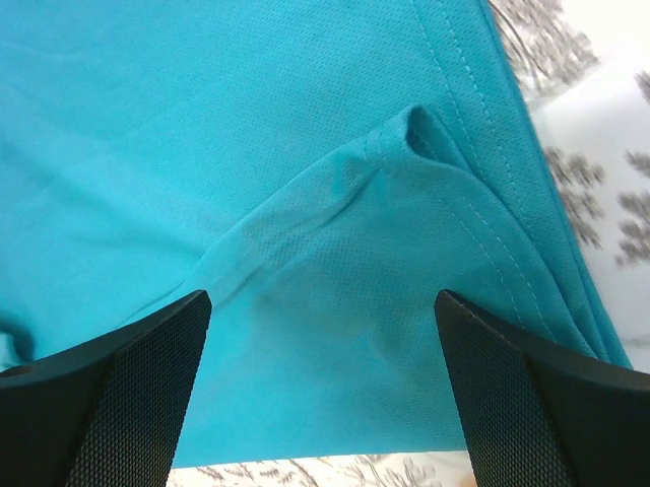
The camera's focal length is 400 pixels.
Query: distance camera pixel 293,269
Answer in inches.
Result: Around 6.6 inches.
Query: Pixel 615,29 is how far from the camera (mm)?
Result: 106 millimeters from the camera.
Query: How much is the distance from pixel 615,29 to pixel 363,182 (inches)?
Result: Somewhere around 3.2 inches.
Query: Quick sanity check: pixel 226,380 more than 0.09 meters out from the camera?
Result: Yes
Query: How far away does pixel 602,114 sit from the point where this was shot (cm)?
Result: It's 11.3 centimeters away.
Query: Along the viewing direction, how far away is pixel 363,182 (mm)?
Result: Pixel 363,182 sits about 142 millimeters away.
